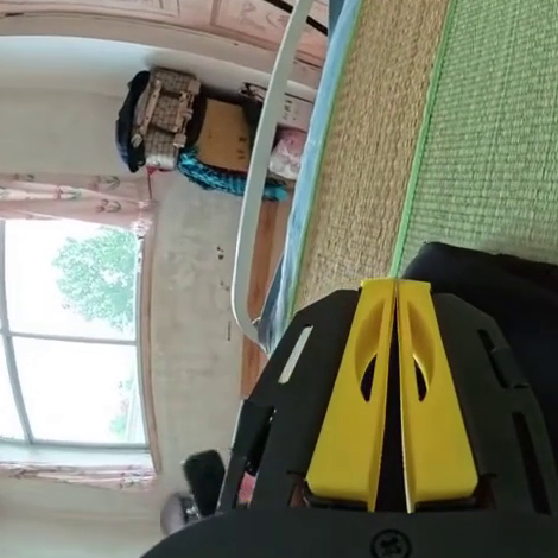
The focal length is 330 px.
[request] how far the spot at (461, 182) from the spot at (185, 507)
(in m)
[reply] ~4.05 m
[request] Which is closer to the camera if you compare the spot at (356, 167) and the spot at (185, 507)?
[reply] The spot at (356, 167)
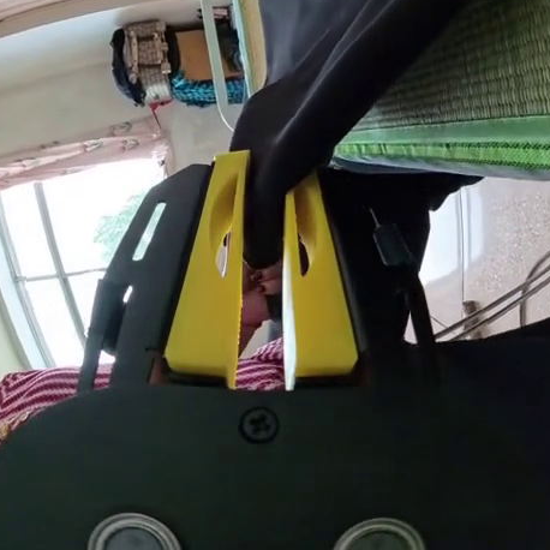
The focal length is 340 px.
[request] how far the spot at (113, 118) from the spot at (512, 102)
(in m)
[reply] ~3.31 m
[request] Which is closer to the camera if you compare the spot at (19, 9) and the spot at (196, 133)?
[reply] The spot at (19, 9)
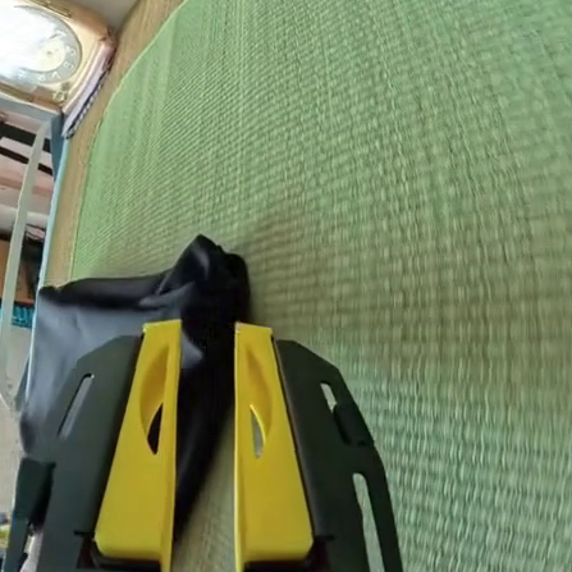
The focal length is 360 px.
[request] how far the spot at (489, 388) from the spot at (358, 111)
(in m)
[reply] ~0.16 m
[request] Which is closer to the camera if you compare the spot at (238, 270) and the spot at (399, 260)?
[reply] The spot at (399, 260)
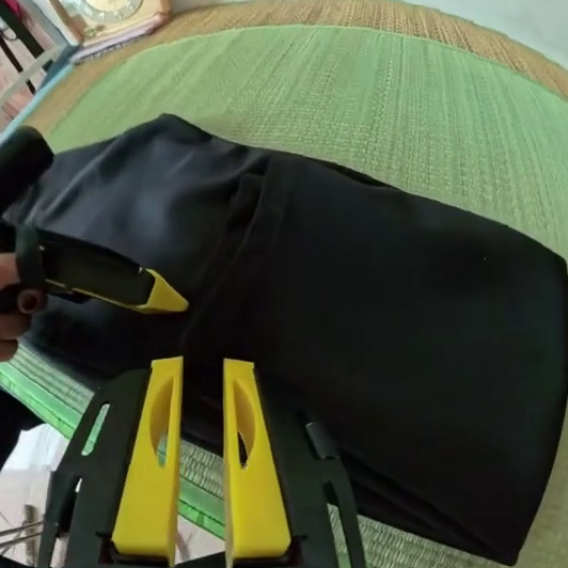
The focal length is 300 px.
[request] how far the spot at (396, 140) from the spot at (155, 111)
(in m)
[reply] ~0.35 m
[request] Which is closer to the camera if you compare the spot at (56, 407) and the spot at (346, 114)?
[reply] The spot at (56, 407)
